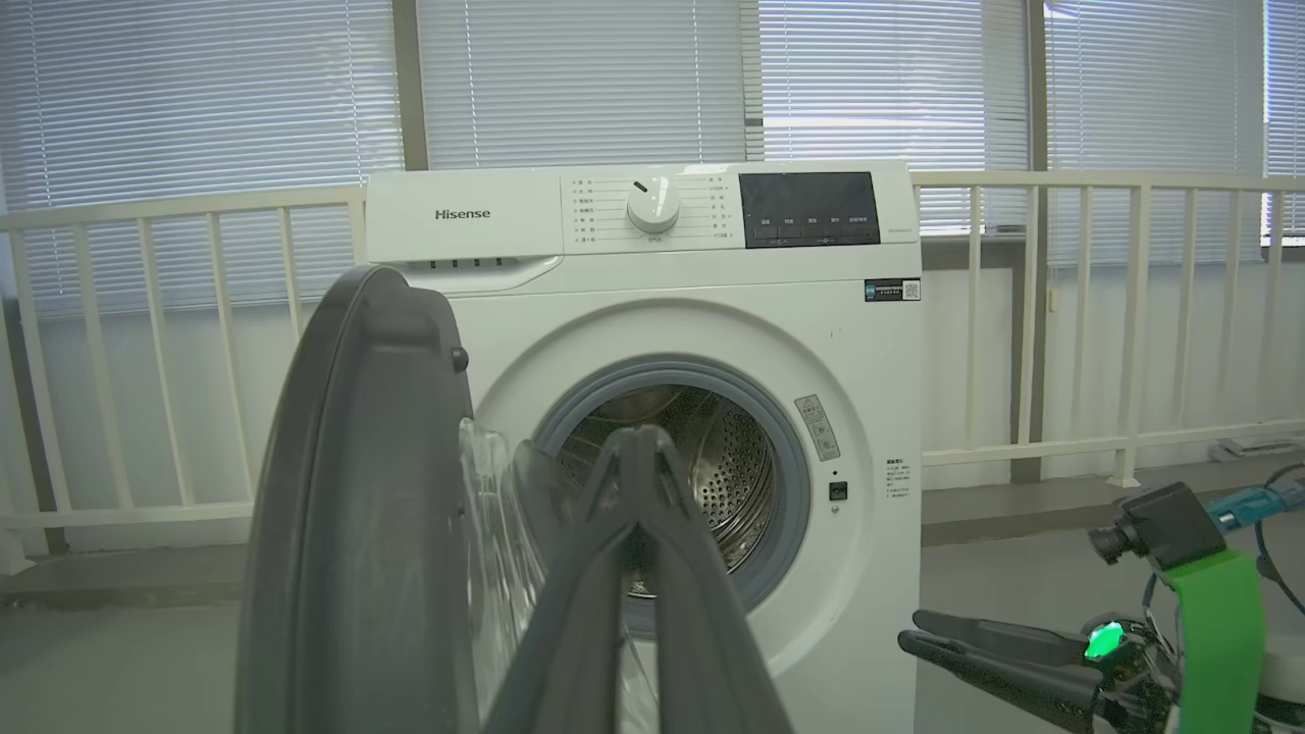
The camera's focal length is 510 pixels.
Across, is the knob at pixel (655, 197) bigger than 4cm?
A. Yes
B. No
A
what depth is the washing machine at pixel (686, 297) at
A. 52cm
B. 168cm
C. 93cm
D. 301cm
A
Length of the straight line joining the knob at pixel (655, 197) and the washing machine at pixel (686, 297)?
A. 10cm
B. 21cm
A
